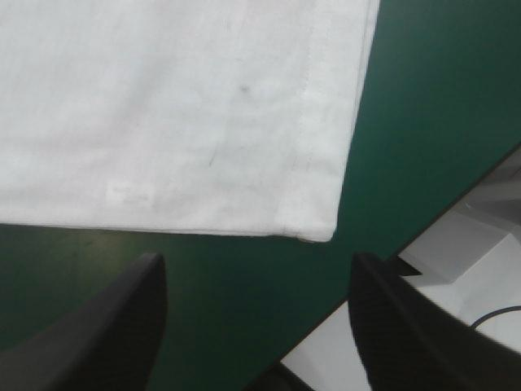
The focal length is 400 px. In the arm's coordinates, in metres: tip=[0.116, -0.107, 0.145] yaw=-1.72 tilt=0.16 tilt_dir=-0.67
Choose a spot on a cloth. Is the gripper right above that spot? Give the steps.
Cloth: pixel (165, 116)
Where the gripper would land: (248, 213)
Error right in the image ≈ -0.034 m
Error up in the image ≈ 0.045 m
Image right, in the arm's axes = (cos(yaw), sin(yaw)) = (cos(-1.72), sin(-1.72)) = (-0.149, -0.989)
Image up, in the arm's axes = (-sin(yaw), cos(yaw)) = (0.989, -0.149)
Move = error right × image right + error up × image up = -0.034 × (-0.149, -0.989) + 0.045 × (0.989, -0.149) = (0.050, 0.027) m
Target = tip + move = (0.116, -0.107) + (0.050, 0.027) = (0.166, -0.080) m
Length of the move = √(0.050² + 0.027²) = 0.057 m
Lined up (within 0.02 m)? 0.057 ≥ 0.02, so no
